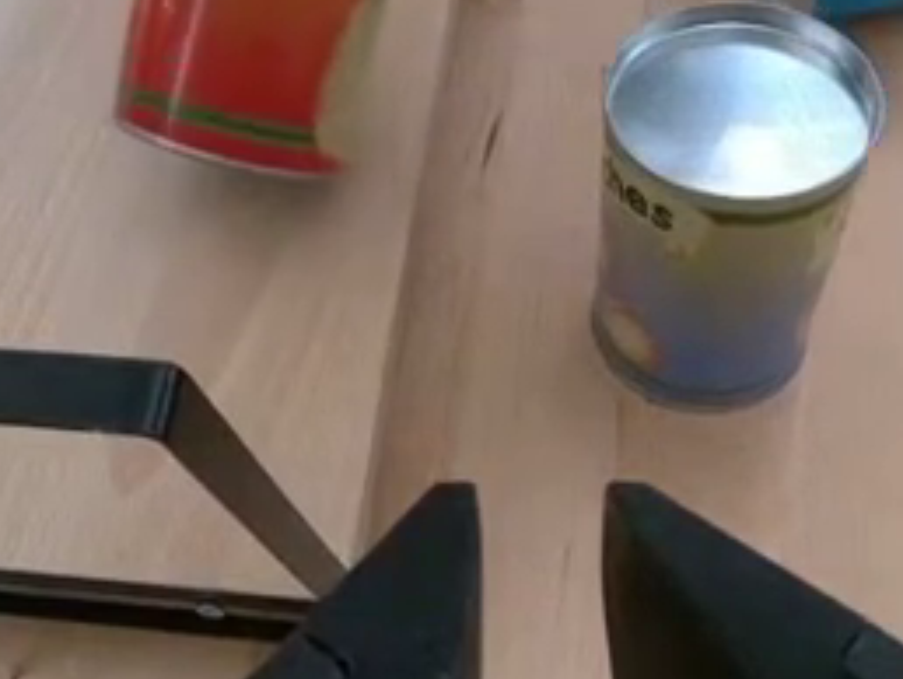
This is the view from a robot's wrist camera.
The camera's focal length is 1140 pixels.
width across the blue-labelled can at pixel column 740, row 82 (m) = 0.060
longest extent of the blue-labelled can at pixel column 740, row 82 (m) = 0.115
depth to the blue-labelled can at pixel column 740, row 82 (m) = 0.284
